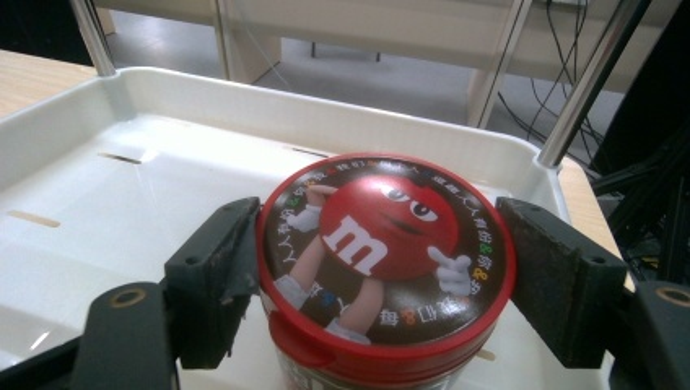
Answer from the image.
| the spot at pixel 554,49 vs the red cartoon lid at 386,260 nearer | red cartoon lid at 386,260 |
| Distance (the red cartoon lid at 386,260, the spot at pixel 554,49) (millimetres) | 1471 |
| the spot at pixel 90,43 depth estimate (millimetres) | 240 |
| the white shelf at 122,187 depth estimate (millimetres) | 223 |
| viewer distance to the spot at pixel 461,221 (millimetres) | 87 |
| farther target (the spot at pixel 122,59, the spot at pixel 641,251) | spot at pixel 122,59 |
| the white shelf at 122,187 ↔ the spot at pixel 90,43 distance (millimetres) | 107 |
